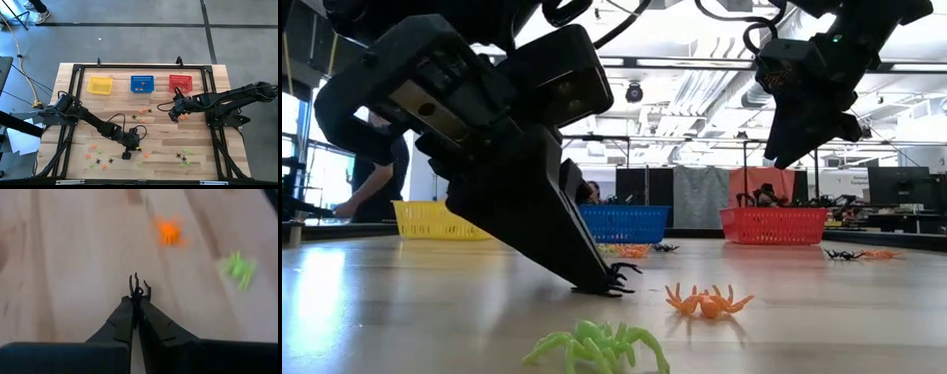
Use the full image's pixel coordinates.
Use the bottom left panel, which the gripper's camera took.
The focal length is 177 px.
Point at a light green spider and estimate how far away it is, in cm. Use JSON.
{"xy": [238, 270], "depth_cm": 12.6}
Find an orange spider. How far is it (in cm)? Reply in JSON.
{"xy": [169, 232], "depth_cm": 12.3}
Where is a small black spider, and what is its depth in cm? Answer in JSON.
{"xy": [139, 289], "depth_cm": 10.8}
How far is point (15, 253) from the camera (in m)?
0.10
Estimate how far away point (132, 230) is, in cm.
12.1
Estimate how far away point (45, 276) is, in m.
0.10
